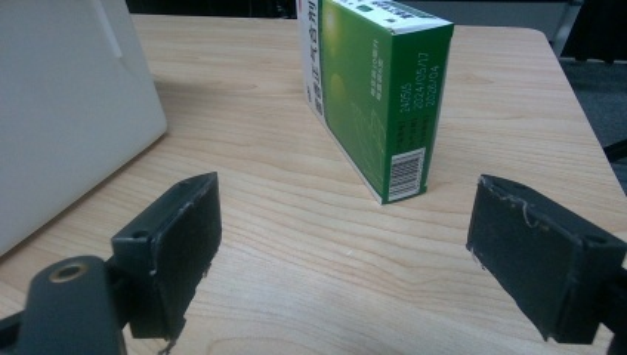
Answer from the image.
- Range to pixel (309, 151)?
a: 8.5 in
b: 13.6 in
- a
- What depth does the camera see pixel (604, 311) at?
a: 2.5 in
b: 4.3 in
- a
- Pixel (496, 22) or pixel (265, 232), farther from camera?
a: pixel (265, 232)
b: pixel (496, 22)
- b
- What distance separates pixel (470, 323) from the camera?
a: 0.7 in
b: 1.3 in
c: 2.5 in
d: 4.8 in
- d
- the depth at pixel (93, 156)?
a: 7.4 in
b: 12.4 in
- a
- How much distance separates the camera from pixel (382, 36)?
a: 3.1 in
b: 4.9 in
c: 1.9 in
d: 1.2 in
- b
